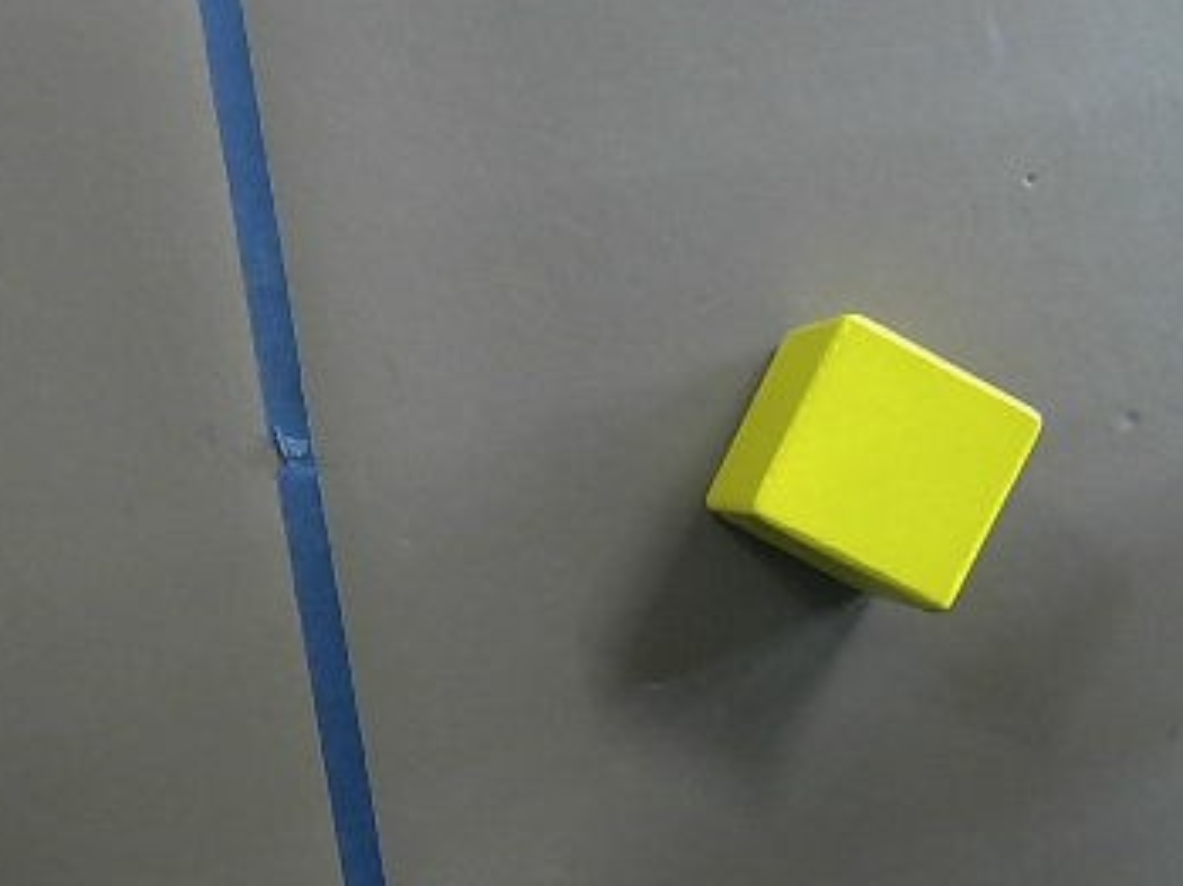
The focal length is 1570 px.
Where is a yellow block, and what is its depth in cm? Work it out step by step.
Location: (877, 458)
Edges: (822, 565), (928, 354)
Apparent span = sqrt((928 - 822)^2 + (565 - 354)^2) = 236 px
Physical span: about 5.0 cm
Depth = focal length * physical span / apparent span = 1570 * 5.0 / 236 = 33.3 cm
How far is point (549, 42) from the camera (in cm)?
37.7
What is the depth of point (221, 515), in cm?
37.3
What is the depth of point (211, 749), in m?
0.374
